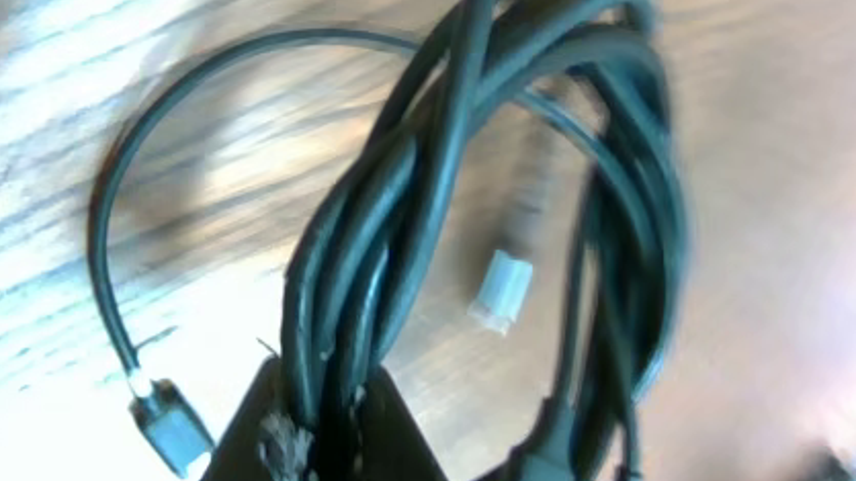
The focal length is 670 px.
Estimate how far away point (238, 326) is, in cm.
16.8
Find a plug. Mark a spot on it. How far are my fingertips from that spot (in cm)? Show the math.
Where the fingertips would meet: pixel (331, 396), depth ≈ 9.5 cm
Plug: pixel (168, 424), depth ≈ 16.3 cm
Forward = object depth - fingertip depth = 16.3 - 9.5 = 6.8 cm
Right of the fingertips ≈ -4.1 cm
Down from the fingertips ≈ 3.1 cm
Total distance = √(forward² + right² + down²) = √(6.8² + (-4.1)² + 3.1²) = 8.5 cm
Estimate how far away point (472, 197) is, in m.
0.199
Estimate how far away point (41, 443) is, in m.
0.149
